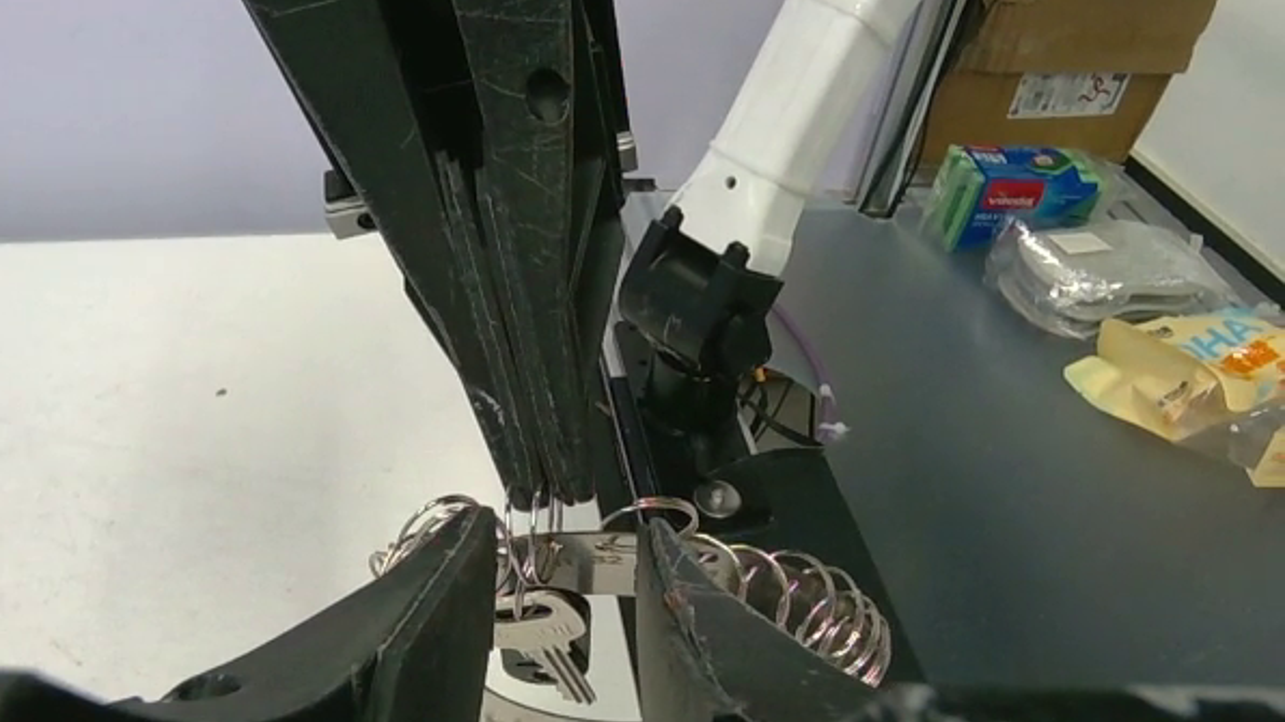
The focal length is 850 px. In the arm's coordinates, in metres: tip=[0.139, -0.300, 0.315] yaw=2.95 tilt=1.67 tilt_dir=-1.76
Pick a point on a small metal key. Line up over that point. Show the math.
Small metal key: pixel (548, 623)
Spot straight below the gripper: (554, 673)
Gap right in the image ≈ -0.002 m
Gap up in the image ≈ 0.006 m
Image right, in the arm's axes = (cos(yaw), sin(yaw)) = (cos(2.95), sin(2.95)) = (-0.982, 0.190)
Image up, in the arm's axes = (-sin(yaw), cos(yaw)) = (-0.190, -0.982)
Move = gap right * image right + gap up * image up = -0.002 * (-0.982, 0.190) + 0.006 * (-0.190, -0.982) = (0.001, -0.006) m
Goal = tip + move = (0.139, -0.300) + (0.001, -0.006) = (0.140, -0.306) m
Length of the move = sqrt(0.001^2 + (-0.006)^2) = 0.006 m
Lined up before the move (within 0.02 m)? 0.006 < 0.02, so yes
